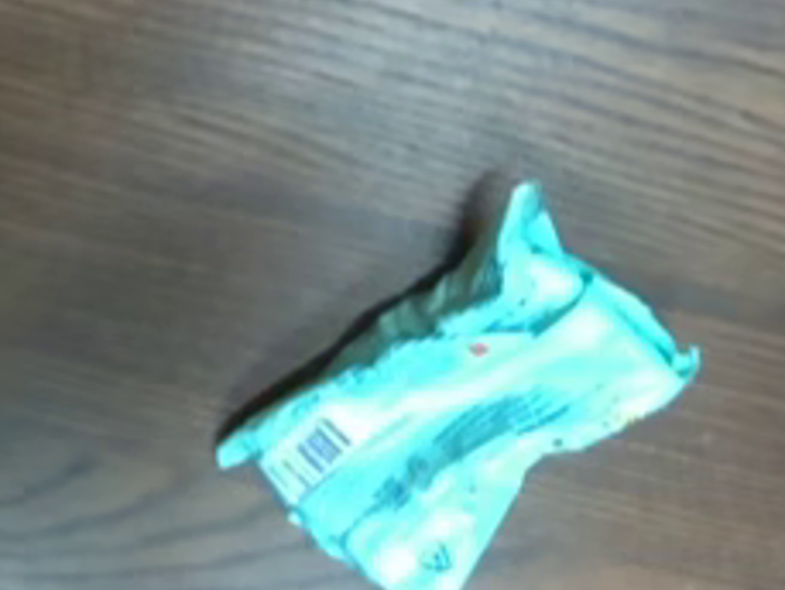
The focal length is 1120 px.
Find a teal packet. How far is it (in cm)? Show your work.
Position in the image: (512, 365)
Edge pixels: (319, 540), (602, 276)
Apparent span = sqrt((602 - 319)**2 + (540 - 276)**2) = 387 px
Actual span ~ 11.2 cm
Depth = focal length * actual span / apparent span = 1120 * 11.2 / 387 = 32.4 cm
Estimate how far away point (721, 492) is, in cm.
34.7
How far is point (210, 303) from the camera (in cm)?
33.8
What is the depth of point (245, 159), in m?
0.33
